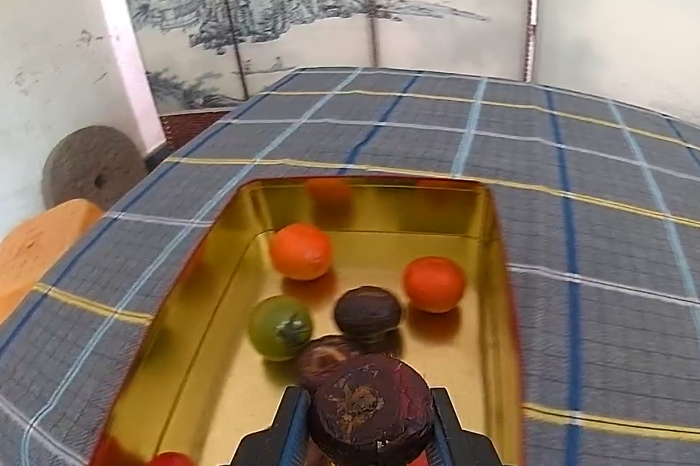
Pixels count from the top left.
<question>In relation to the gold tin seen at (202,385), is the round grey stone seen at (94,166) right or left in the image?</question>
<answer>Left</answer>
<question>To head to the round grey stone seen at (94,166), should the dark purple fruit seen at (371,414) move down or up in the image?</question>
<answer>Up</answer>
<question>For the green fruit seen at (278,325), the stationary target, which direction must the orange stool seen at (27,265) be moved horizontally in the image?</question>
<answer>Right</answer>
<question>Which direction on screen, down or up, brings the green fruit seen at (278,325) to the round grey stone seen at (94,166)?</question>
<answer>Up</answer>
